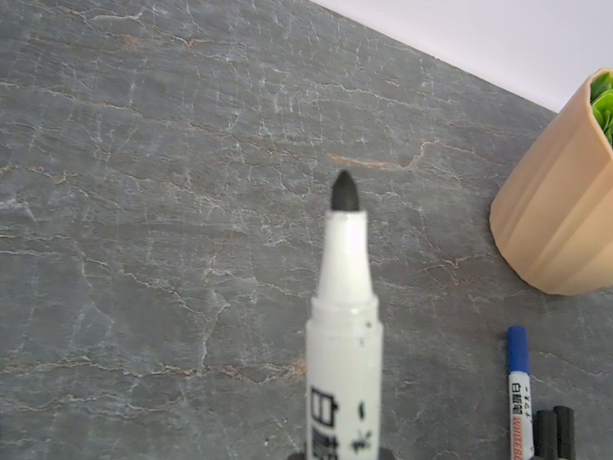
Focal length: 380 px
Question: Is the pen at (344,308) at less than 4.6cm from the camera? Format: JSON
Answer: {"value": false}

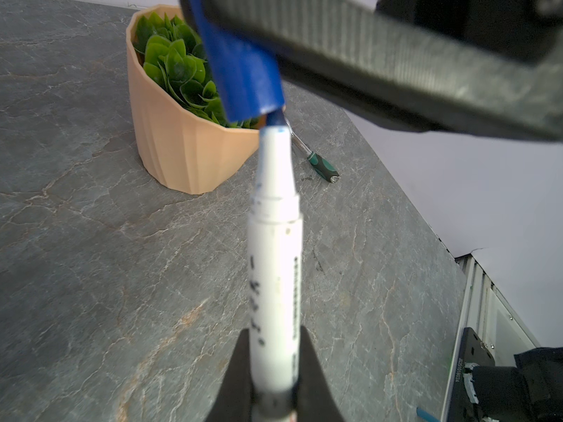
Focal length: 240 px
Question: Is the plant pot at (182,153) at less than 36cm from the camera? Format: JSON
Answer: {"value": true}

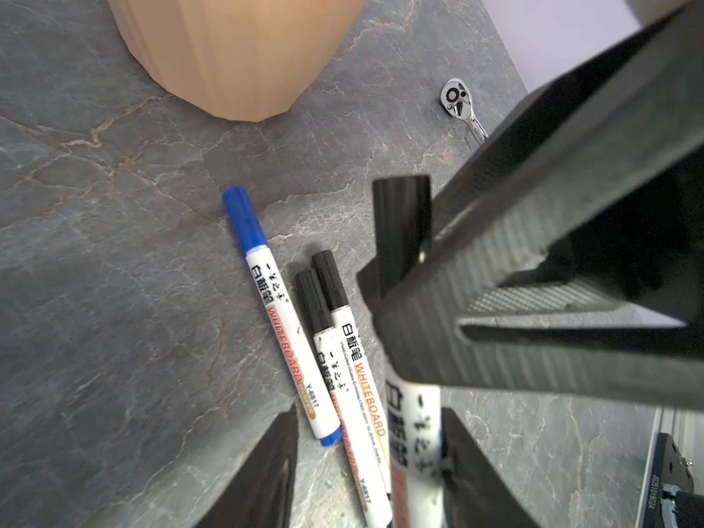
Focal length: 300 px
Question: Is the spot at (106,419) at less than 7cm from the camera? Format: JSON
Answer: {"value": false}

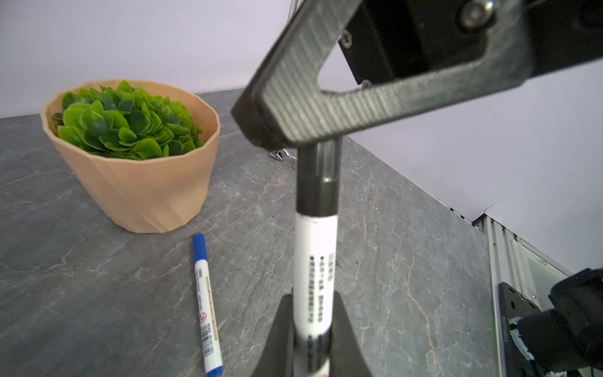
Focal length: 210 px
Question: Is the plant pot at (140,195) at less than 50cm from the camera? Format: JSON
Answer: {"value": true}

